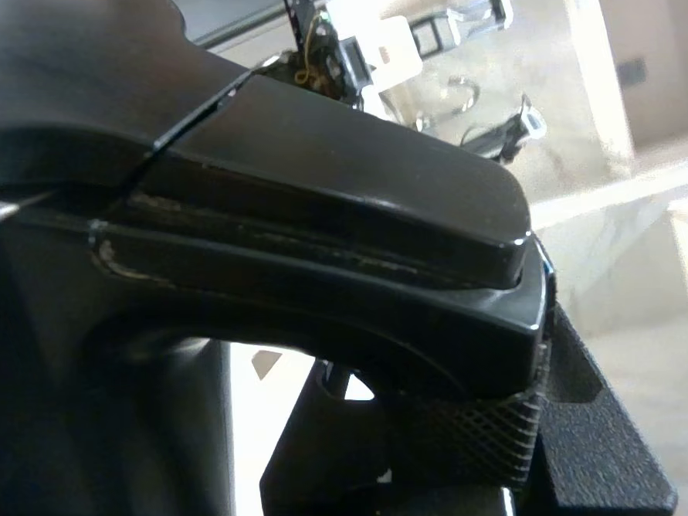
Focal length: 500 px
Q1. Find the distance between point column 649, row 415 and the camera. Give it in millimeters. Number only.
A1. 952

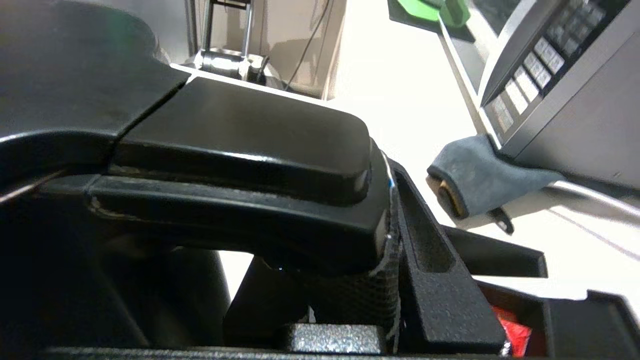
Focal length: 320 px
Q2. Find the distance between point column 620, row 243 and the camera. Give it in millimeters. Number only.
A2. 395

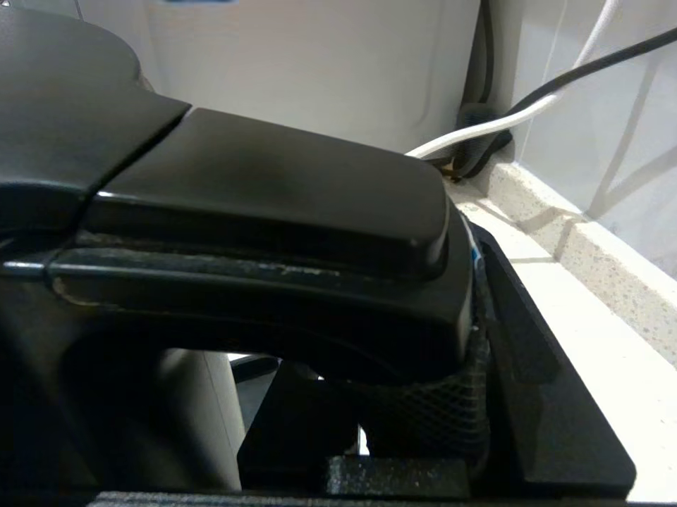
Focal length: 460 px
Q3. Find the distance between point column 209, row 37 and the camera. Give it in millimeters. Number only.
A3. 344

